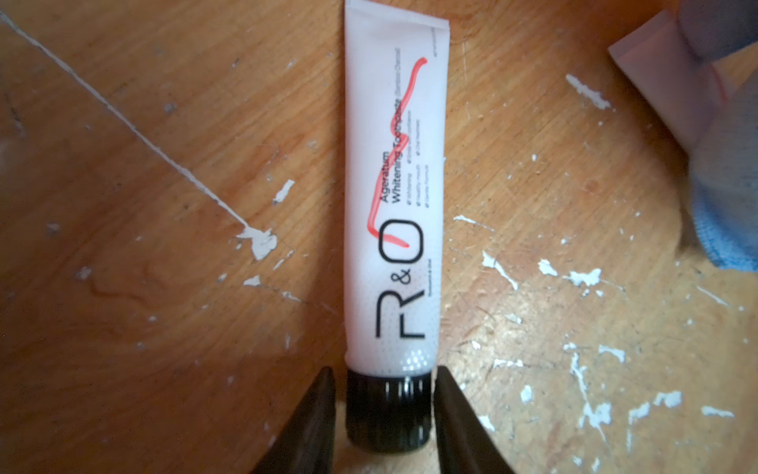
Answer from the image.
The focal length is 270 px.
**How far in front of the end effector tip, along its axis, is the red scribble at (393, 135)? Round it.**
4 cm.

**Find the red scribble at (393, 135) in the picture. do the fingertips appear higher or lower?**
Lower.

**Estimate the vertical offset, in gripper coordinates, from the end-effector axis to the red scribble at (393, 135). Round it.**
Up 7 cm.

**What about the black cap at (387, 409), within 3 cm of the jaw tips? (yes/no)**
Yes.

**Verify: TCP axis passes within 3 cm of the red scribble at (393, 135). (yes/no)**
No.

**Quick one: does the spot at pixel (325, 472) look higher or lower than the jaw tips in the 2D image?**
Lower.

